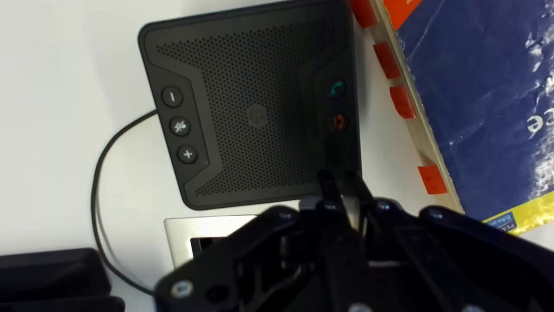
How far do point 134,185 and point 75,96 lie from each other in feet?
0.280

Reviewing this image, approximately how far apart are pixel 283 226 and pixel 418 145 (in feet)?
0.563

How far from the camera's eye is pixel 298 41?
17.0 cm

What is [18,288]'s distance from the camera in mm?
294

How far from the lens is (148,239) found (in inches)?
11.94

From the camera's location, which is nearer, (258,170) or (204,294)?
(204,294)

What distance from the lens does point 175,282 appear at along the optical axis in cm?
8.7

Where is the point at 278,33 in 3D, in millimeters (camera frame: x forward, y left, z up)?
(169, 0, 66)

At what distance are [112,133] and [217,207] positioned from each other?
126 mm

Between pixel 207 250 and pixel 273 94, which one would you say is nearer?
pixel 207 250

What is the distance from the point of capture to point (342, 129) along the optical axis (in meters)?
0.185

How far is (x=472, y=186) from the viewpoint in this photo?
0.222 metres

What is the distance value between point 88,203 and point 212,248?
24.5 cm

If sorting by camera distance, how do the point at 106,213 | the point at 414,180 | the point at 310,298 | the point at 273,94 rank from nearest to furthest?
1. the point at 310,298
2. the point at 273,94
3. the point at 414,180
4. the point at 106,213

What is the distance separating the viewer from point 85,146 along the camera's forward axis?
0.269 metres

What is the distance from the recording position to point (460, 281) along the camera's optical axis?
0.078 m

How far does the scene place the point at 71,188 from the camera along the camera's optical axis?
285mm

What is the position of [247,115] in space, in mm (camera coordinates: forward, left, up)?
(184, 19, 25)

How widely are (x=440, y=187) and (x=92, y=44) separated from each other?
279mm

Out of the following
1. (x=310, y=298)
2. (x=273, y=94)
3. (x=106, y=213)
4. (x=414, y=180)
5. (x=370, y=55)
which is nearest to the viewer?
(x=310, y=298)

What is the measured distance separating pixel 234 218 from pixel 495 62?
22.7 cm

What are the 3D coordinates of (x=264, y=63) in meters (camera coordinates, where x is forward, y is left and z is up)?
(0.174, 0.008, 0.051)

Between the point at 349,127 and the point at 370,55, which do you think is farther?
the point at 370,55
